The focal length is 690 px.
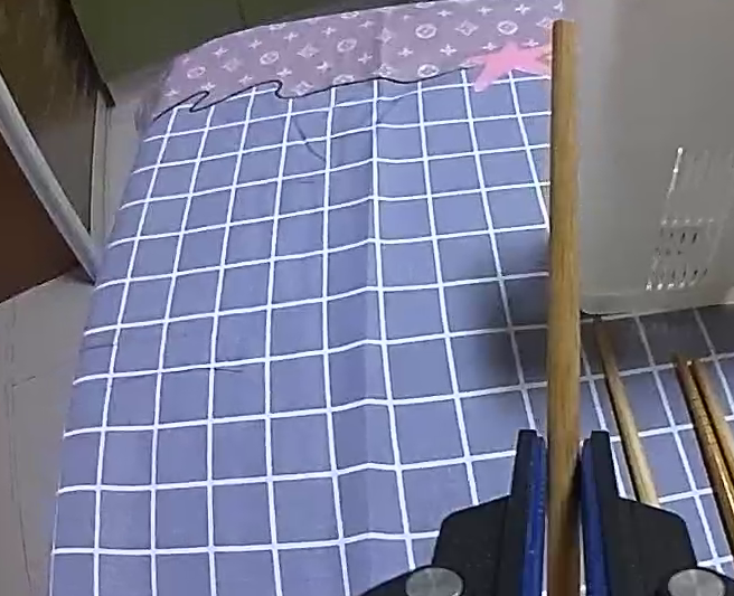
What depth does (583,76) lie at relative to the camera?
0.606 feet

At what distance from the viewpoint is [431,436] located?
25.8 cm

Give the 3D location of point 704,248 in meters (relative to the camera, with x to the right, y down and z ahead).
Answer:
(0.123, -0.018, 0.232)

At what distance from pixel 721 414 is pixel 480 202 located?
0.151 metres

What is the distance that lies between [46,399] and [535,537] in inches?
51.44

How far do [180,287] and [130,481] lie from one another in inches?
3.87

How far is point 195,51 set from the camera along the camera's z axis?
461 mm

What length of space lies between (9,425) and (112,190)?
589mm

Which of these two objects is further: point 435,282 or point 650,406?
point 435,282

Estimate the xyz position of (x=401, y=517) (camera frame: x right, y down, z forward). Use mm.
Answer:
(10, 79, 241)

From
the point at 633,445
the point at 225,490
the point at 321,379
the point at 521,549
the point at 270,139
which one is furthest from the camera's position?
the point at 270,139

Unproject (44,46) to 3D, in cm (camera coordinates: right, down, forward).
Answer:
(-73.1, -51.6, 130.6)

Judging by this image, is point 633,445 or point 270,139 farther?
point 270,139

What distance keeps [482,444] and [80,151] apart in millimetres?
1437

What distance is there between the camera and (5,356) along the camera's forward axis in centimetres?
130.0

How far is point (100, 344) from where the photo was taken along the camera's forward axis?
0.316 metres

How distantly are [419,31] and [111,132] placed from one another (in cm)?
145.0

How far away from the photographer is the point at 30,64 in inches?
48.00

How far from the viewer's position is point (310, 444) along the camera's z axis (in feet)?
0.874

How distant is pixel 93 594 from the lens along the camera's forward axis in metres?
0.244

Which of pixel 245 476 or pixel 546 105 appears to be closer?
pixel 245 476

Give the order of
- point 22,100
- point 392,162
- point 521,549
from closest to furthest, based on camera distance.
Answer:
point 521,549 → point 392,162 → point 22,100

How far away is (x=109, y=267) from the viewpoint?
13.62 inches
